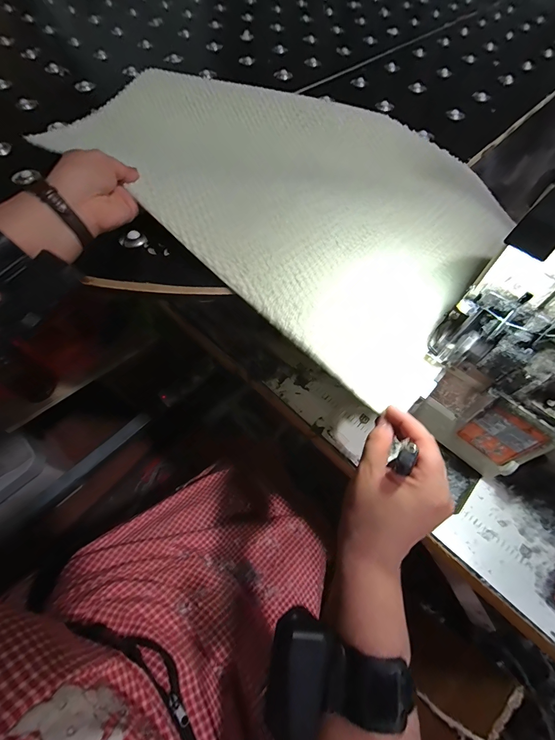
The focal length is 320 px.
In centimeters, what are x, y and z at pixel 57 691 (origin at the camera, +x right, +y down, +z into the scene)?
(-12.7, 18.6, 18.3)

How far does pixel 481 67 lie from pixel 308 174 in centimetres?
59.4

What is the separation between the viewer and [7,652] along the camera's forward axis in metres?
0.183

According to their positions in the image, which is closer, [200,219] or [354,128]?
[200,219]

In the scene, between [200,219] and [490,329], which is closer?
[490,329]

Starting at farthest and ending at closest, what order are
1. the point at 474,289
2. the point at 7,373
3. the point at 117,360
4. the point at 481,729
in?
the point at 117,360 > the point at 7,373 > the point at 481,729 > the point at 474,289

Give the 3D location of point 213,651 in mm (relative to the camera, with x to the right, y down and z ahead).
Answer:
(-68, 300, 337)

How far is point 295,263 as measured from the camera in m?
0.335

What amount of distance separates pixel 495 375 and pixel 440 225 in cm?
20.5

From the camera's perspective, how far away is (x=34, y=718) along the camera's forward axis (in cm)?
16.6

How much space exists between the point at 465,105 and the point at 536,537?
0.699m

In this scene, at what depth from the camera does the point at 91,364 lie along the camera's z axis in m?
0.755

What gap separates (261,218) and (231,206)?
0.123 feet

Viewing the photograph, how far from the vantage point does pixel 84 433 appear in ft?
2.885

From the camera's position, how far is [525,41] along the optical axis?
28.63 inches

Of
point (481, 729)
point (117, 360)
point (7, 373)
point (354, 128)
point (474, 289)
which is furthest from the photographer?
point (117, 360)

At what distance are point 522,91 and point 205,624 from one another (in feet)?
3.333

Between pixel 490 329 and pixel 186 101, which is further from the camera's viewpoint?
pixel 186 101

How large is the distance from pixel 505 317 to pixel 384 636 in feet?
0.809

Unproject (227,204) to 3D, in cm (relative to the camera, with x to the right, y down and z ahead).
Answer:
(-5.7, -18.8, 35.9)

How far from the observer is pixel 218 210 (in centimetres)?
35.5

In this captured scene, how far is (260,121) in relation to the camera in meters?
0.466

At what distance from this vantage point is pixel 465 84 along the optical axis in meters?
0.607
